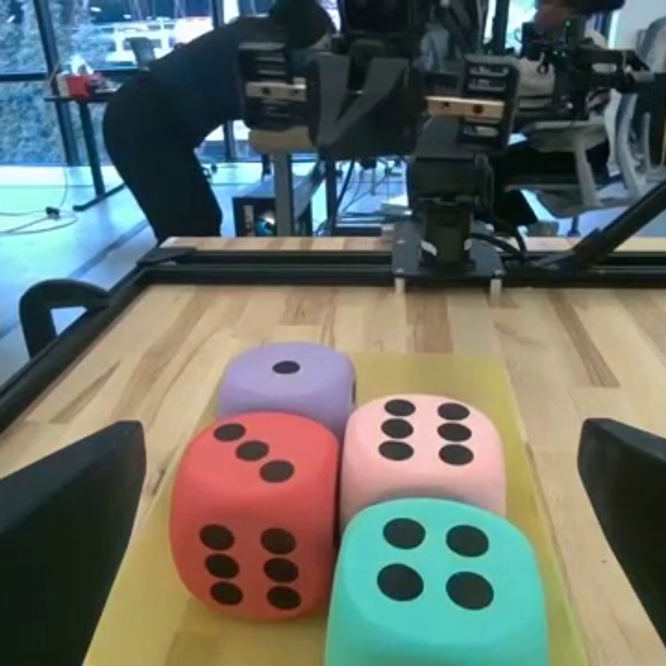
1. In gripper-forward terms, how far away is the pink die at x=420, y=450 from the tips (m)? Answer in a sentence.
Ignoring sideways offset, the pink die at x=420, y=450 is ahead of the fingertips along the tool axis by 0.164 meters.
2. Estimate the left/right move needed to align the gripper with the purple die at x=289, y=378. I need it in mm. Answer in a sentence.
Compared with the fingertips, the purple die at x=289, y=378 sits off to the side by 28 millimeters to the left.
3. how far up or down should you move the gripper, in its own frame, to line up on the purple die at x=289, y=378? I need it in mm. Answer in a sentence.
The up/down offset of the purple die at x=289, y=378 from the tool axis, in gripper coordinates, is 92 millimeters down.
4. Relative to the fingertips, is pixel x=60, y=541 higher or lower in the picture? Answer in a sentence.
In the picture, pixel x=60, y=541 appears lower than the fingertips.
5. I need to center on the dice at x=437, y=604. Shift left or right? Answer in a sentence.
To bring the tool in line with the dice at x=437, y=604, nudge it right.
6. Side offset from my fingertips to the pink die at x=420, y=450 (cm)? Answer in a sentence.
Seen from the wrist camera, the pink die at x=420, y=450 is offset from the fingertips by 4.1 centimeters to the right.
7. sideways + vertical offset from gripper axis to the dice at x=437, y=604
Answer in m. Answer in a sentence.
The in-plane displacement from the gripper axis to the dice at x=437, y=604 amounts to 0.033 meters to the right and 0.108 meters down.
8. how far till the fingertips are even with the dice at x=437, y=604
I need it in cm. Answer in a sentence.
The fingertips would draw level with the dice at x=437, y=604 after a forward move of 7.4 centimeters.
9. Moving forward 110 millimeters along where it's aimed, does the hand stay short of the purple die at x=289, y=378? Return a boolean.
true
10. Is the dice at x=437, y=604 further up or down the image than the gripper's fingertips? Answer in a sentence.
In the image, the dice at x=437, y=604 appears further down.
